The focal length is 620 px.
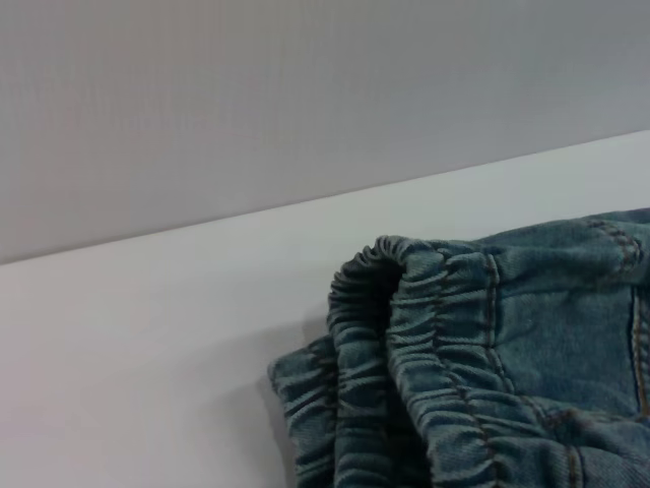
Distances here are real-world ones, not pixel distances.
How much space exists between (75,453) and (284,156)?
0.189 meters

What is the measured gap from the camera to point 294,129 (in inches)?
13.63

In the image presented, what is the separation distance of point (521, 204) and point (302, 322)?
16.6cm

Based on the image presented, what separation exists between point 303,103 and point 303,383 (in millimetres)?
148

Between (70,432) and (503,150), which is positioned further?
(503,150)

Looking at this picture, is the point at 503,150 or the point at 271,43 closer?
the point at 271,43

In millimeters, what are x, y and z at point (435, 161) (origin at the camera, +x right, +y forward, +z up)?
(76, 407, 56)

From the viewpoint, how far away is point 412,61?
0.338m

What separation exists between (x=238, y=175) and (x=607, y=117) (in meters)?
0.261

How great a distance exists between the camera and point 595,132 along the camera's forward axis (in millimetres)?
439

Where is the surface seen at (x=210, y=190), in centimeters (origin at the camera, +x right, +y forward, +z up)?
(-6.3, 36.2, 3.3)

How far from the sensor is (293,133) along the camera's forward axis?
1.143 ft

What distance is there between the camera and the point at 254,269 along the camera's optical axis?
0.361 meters

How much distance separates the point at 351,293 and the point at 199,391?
9.6 cm

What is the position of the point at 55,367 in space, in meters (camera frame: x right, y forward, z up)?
(-0.133, 0.316, -0.061)

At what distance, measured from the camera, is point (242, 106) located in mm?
323

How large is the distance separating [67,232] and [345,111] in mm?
170

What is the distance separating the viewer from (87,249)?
359mm

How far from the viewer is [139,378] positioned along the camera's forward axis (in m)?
0.316

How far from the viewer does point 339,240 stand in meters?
0.377
